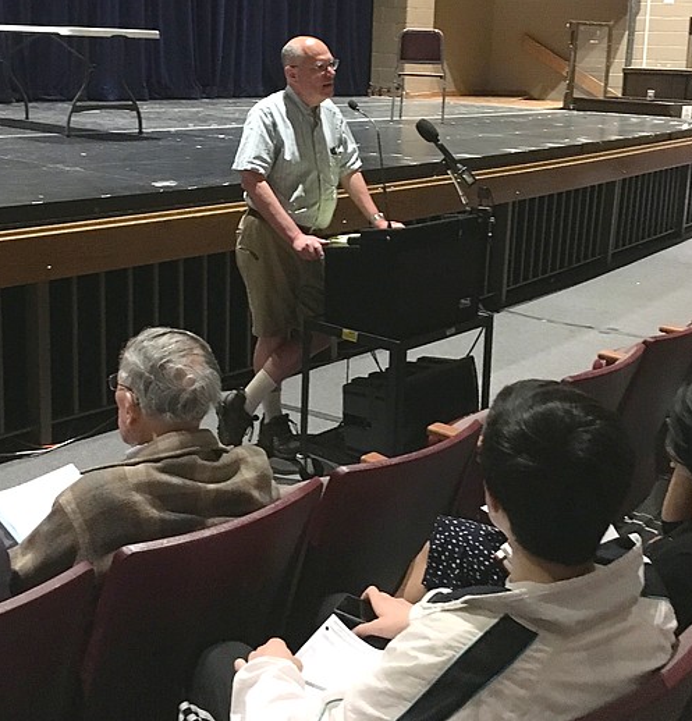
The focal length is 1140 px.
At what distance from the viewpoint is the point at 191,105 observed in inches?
342

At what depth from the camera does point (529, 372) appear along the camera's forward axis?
4.22 meters

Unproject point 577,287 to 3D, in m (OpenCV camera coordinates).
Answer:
(1.18, -0.37, 5.86)

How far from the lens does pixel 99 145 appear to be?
16.6ft

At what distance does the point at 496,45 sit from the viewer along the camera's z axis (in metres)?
12.9

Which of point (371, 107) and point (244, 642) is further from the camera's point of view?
point (371, 107)

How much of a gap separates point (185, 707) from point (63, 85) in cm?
780

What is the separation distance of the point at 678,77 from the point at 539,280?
5.13 m

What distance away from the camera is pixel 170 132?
5.93m

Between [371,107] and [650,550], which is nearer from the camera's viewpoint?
[650,550]

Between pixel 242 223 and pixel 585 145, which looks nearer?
pixel 242 223

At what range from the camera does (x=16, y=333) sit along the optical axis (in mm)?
3401

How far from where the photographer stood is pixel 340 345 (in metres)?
4.41

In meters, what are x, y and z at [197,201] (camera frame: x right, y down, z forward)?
(-0.49, -0.53, 3.76)

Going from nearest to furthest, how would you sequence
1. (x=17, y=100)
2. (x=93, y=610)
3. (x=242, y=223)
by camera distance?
(x=93, y=610) < (x=242, y=223) < (x=17, y=100)

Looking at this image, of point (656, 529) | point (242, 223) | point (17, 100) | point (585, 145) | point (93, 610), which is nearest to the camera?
point (93, 610)

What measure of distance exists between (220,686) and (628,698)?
1.80ft

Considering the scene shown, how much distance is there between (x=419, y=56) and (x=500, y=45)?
5.60 m

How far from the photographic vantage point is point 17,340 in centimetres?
340

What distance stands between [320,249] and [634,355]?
0.90 meters

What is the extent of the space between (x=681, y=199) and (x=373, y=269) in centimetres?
532

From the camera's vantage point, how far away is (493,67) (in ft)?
42.6

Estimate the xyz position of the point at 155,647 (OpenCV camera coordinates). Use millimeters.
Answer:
(-237, 357, 1410)
